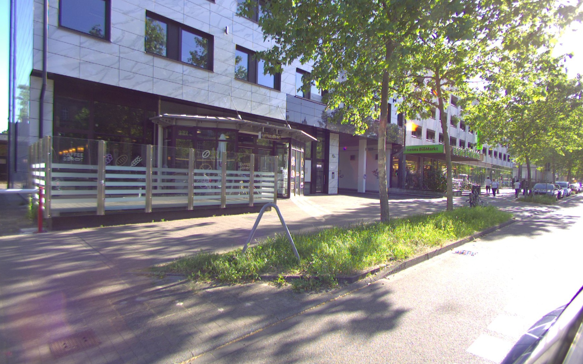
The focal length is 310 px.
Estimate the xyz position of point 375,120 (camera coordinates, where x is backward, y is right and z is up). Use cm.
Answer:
(-2361, 640, 454)

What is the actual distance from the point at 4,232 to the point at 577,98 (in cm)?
3048

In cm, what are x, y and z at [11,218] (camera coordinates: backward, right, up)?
(-797, -734, -91)

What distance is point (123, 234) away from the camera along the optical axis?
22.1 ft

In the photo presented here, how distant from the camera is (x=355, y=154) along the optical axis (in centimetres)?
3035

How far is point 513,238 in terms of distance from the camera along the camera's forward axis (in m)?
8.17

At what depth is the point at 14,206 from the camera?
9.57 m

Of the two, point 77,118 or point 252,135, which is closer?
point 77,118

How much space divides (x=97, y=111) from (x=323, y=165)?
546 inches

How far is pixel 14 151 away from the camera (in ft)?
51.1

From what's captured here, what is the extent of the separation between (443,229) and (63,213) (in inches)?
369

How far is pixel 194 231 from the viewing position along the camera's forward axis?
7403 millimetres

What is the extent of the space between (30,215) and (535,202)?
26184mm

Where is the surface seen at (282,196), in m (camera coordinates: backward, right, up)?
(-16.12, -0.46, -0.73)

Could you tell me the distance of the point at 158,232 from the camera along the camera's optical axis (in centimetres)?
714

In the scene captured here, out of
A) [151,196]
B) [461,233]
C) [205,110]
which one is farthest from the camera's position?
[205,110]

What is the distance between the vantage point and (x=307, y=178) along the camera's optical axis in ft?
67.0

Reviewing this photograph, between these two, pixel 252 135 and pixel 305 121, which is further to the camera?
pixel 305 121

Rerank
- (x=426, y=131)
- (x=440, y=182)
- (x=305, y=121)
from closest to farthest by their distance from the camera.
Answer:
(x=305, y=121), (x=440, y=182), (x=426, y=131)

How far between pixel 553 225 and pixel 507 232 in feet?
9.65

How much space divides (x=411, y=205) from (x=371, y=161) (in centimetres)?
1418

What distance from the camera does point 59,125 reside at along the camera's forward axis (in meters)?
11.6

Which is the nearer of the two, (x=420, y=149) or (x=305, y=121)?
(x=305, y=121)
